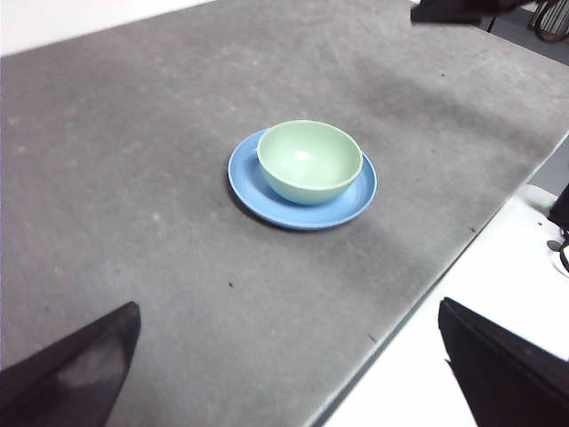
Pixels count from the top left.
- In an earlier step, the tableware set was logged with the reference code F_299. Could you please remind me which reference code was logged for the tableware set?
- The reference code logged for the tableware set was F_299.
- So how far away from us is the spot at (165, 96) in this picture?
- 67.2 centimeters
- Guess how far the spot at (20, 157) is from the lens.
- 54.5 centimeters
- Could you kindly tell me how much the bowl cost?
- I'm sorry, but I can't tell the bowl's price from a photo.
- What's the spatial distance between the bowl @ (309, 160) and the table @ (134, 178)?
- 23.7 centimeters
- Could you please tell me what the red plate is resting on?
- The plate is actually blue rather than red, and it is resting on a grey surface.
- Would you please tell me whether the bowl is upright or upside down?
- The bowl is upright, with its open side facing up.
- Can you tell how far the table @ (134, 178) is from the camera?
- 53.8 centimeters
